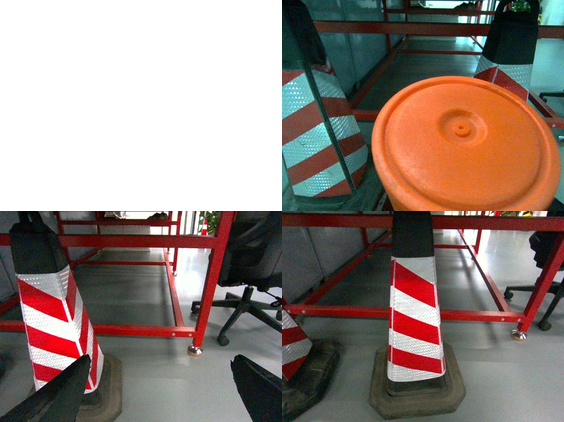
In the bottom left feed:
Checking the spot at pixel (257, 387) against the black office chair at (251, 263), the farther from the camera turns out to be the black office chair at (251, 263).
A straight line from the spot at pixel (110, 411) to the black office chair at (251, 263) would be 90.0 cm long.
Seen from the camera, the spot at pixel (19, 248) lies at a depth of 41.6 cm.
The camera is separated from the spot at pixel (110, 411) by 64.1 cm.
The camera is separated from the spot at pixel (154, 402) by 70.3 cm.
As the crow flies, the spot at pixel (36, 323) to the spot at pixel (257, 387) is 54.5 cm.
The real-world distance between the spot at pixel (229, 261) and the spot at pixel (19, 248) is approximately 86.7 cm.
From the viewpoint of this photo, the spot at pixel (36, 323) is 49.3 cm away.
